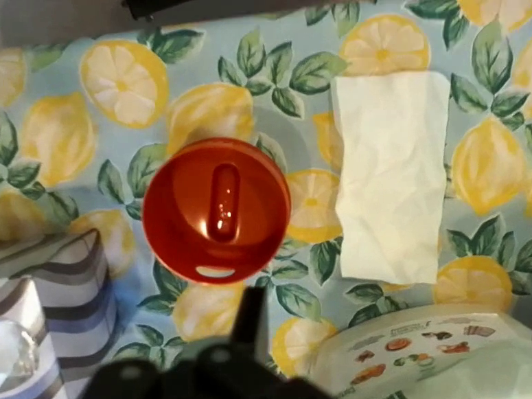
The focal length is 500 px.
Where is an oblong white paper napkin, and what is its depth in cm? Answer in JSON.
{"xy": [393, 178], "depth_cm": 44.8}
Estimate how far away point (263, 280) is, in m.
0.499
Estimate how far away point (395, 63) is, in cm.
44.6
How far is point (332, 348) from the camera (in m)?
0.475
